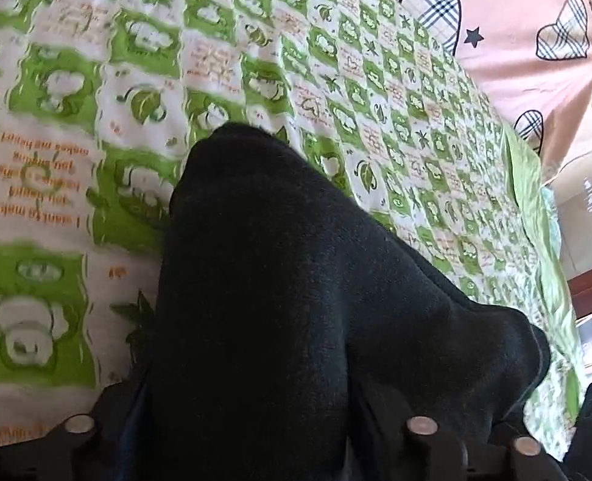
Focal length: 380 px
Find the distance between the pants at <293, 334> and the camera. (in millimetres) Reply in plain English. Around 89 millimetres.
Check which of the spot at <70, 378> and the spot at <482, 217> is farther from the camera. Reply in plain English. Farther: the spot at <482, 217>
Quick one: depth of the spot at <156, 337> (millimetres)? Reply in plain English. 93 millimetres, roughly.
Which object, the spot at <362, 335> or the spot at <254, 342>, has more distance to the camera? Reply in plain English. Looks like the spot at <362, 335>.
Need the farther of the spot at <393, 167> and the spot at <159, 453> from the camera. Reply in plain English. It would be the spot at <393, 167>.
